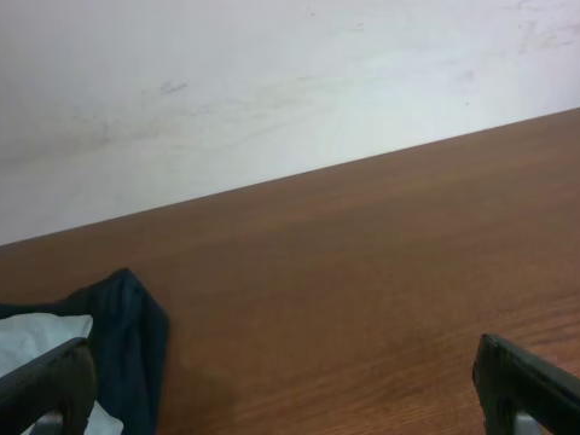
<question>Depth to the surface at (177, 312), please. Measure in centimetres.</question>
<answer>39 centimetres.</answer>
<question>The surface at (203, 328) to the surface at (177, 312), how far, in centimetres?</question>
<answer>4 centimetres.</answer>
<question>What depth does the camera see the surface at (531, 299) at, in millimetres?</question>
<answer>328 millimetres.</answer>
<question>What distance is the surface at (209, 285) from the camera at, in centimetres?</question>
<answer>42 centimetres.</answer>
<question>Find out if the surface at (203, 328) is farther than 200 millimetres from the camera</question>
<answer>Yes.</answer>
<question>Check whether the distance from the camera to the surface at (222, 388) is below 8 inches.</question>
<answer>No.</answer>
